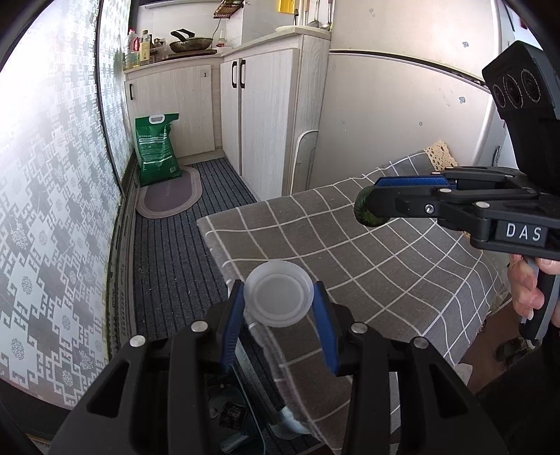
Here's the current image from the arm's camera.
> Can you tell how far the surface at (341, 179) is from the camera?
50.8 centimeters
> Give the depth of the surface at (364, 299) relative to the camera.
16.0 centimeters
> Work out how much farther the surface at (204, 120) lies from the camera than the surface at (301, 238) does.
95.4 centimeters
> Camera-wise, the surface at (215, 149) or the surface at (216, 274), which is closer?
The surface at (216, 274)
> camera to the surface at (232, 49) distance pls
73.9 centimeters
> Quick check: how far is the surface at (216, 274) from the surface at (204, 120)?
99.1 centimeters
